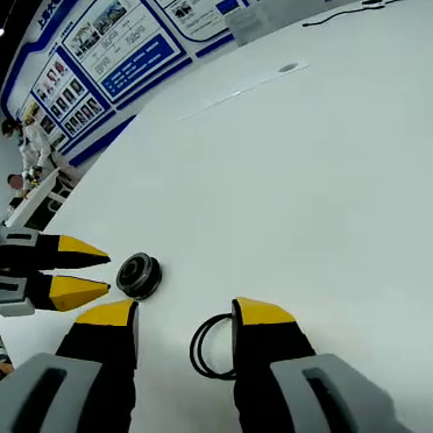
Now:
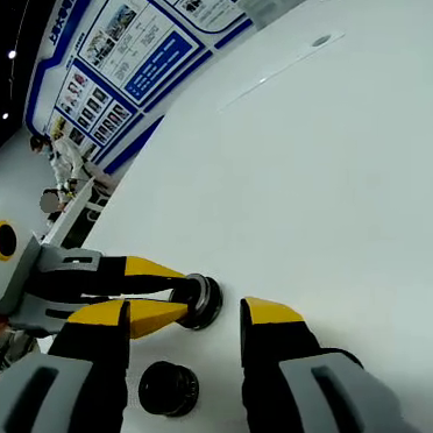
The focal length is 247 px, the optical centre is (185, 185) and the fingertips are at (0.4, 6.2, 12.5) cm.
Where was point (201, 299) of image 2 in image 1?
[142, 274]
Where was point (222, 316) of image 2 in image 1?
[160, 292]
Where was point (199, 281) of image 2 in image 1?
[144, 259]
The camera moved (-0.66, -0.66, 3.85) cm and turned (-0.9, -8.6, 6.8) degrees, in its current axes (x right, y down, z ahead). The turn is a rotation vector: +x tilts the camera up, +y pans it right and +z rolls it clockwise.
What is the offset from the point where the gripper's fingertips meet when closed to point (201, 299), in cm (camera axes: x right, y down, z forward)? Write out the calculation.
In image 1: (142, 274)
Lens distortion: too large to triangulate
Depth: about 15.8 cm
Right of the camera: about 1.1 cm
Down from the camera: about 7.9 cm
From the fingertips = (right, down, depth) - fingertips = (1.1, 7.9, 15.8) - (0.4, 6.2, 12.5) = (0.7, 1.7, 3.3) cm
Would the fingertips close on that exact spot? no
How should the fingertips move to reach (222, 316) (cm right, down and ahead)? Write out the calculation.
In image 1: (160, 292)
Lens distortion: too large to triangulate
Depth: about 15.5 cm
Right of the camera: about 2.7 cm
Down from the camera: about 9.2 cm
From the fingertips = (right, down, depth) - fingertips = (2.7, 9.2, 15.5) - (0.4, 6.2, 12.5) = (2.3, 3.0, 3.0) cm
Would the fingertips close on that exact spot? no
